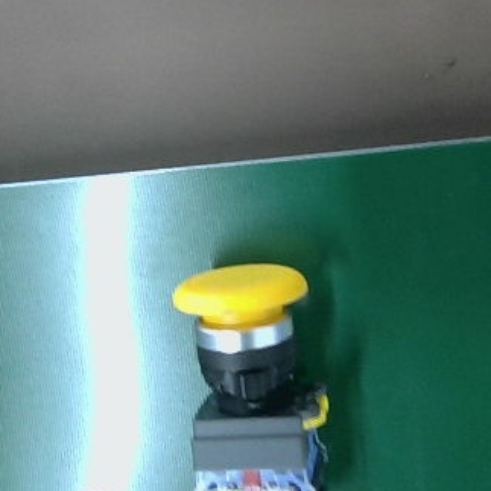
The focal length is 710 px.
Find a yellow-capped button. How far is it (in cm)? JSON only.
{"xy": [247, 295], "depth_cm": 20.3}
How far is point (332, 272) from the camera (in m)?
0.221
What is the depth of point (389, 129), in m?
0.279
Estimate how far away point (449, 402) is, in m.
0.219
